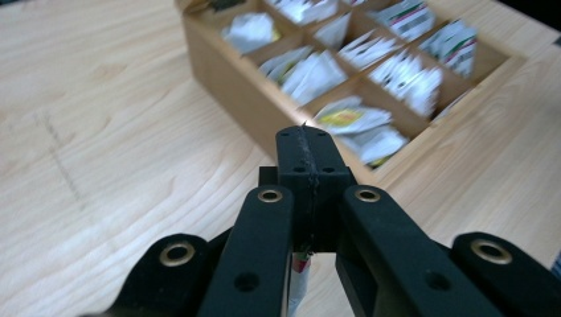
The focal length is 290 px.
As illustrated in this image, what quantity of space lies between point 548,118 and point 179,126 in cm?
41.3

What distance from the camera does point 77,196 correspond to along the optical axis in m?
0.228

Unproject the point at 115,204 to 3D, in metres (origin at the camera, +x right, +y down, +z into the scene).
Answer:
(-0.131, 0.037, 0.228)

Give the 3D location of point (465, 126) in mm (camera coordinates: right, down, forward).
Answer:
(203, -35, 311)

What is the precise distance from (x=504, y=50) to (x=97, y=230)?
0.386m

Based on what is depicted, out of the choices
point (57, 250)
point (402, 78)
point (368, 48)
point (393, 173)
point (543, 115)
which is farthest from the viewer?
point (543, 115)

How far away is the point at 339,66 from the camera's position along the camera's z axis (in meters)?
0.241

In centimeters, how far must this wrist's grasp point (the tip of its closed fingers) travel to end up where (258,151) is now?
16.0

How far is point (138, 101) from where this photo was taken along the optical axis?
28.8cm

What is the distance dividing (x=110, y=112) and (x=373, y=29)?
0.269m

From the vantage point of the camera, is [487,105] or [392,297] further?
[487,105]

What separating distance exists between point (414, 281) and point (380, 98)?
7.86 inches

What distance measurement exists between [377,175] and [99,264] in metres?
0.202

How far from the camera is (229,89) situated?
0.841 ft

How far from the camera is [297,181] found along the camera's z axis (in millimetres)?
83

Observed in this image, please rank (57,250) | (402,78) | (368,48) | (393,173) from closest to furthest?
1. (393,173)
2. (57,250)
3. (402,78)
4. (368,48)

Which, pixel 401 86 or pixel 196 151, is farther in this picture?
pixel 196 151

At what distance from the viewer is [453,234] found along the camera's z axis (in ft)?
0.790

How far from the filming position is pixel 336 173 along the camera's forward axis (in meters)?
0.083

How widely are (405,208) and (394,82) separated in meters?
0.108

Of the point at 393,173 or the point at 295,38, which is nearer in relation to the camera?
the point at 393,173

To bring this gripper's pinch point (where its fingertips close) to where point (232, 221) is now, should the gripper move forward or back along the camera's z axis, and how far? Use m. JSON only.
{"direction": "forward", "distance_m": 0.118}

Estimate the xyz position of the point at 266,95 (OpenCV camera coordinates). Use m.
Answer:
(-0.009, -0.046, 0.210)

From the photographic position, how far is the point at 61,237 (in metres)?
0.210

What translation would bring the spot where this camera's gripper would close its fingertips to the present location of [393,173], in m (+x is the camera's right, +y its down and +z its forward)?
(0.062, 0.003, 0.069)

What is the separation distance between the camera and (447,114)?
0.701ft

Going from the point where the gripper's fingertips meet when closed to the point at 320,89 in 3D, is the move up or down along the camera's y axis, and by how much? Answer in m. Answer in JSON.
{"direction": "up", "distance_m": 0.065}
